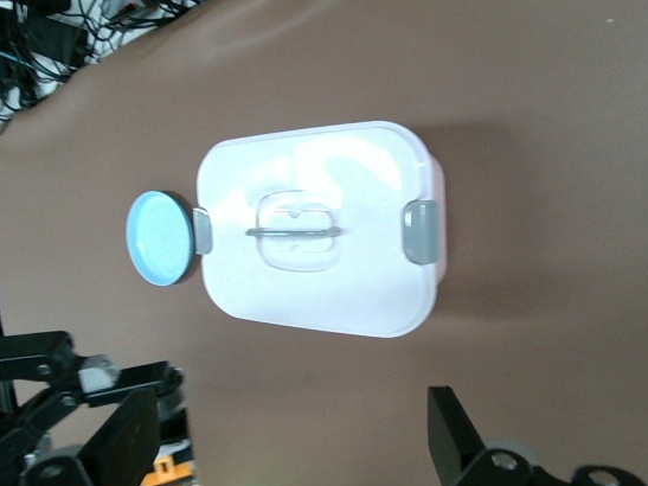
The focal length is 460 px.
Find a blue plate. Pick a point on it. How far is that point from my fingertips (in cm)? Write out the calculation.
Where the fingertips would meet: at (293, 396), depth: about 16.4 cm
Blue plate: at (159, 226), depth: about 88.4 cm
Ahead = object depth - fingertip depth = 88.4 - 16.4 = 72.0 cm
Right of the fingertips: about -30.7 cm
Down from the fingertips: about -6.5 cm
Distance = sqrt(ahead^2 + right^2 + down^2) = sqrt(72.0^2 + (-30.7)^2 + (-6.5)^2) = 78.5 cm
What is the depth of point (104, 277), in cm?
101.2
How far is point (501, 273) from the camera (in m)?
0.581
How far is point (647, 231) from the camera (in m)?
0.499
